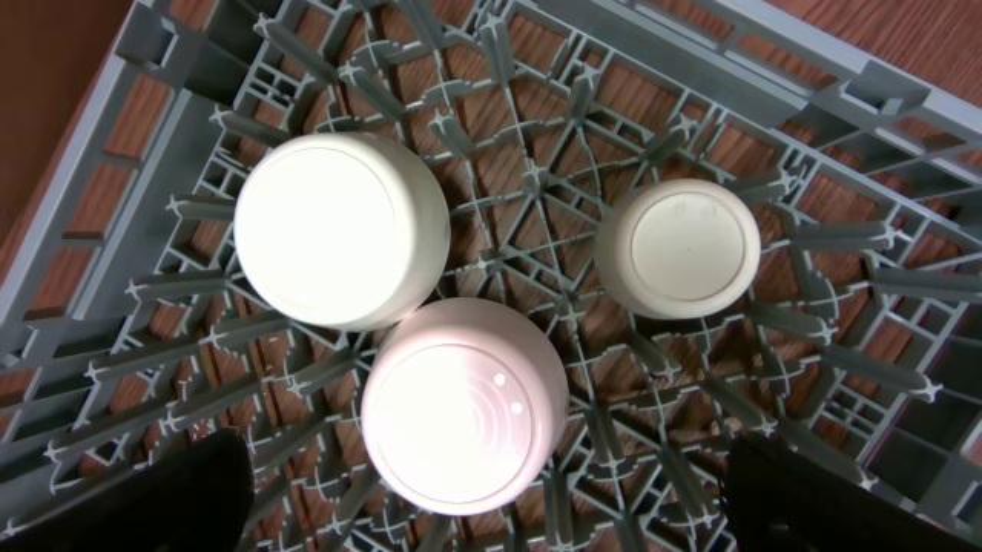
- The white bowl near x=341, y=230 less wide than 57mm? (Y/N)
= N
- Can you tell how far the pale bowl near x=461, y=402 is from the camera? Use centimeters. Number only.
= 24.4
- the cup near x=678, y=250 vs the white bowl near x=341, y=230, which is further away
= white bowl
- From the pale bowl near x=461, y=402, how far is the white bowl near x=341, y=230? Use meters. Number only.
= 0.104
